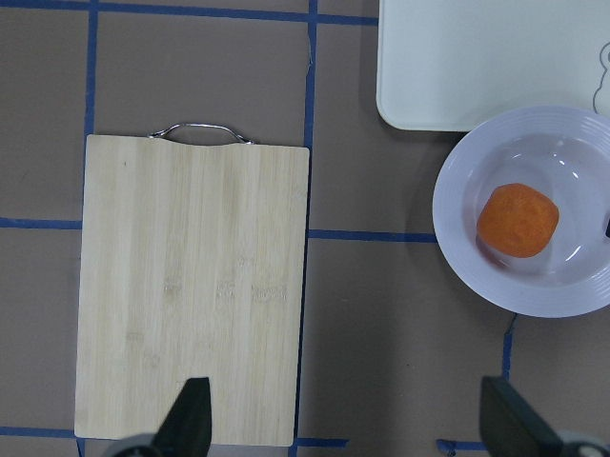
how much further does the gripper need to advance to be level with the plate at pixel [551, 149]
0.332 m

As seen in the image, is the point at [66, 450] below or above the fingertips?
below

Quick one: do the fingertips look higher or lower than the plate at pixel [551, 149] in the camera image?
lower

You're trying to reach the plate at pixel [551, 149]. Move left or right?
right

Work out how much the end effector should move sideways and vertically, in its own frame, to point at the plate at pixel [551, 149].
0.248 m to the right, then 0.108 m up

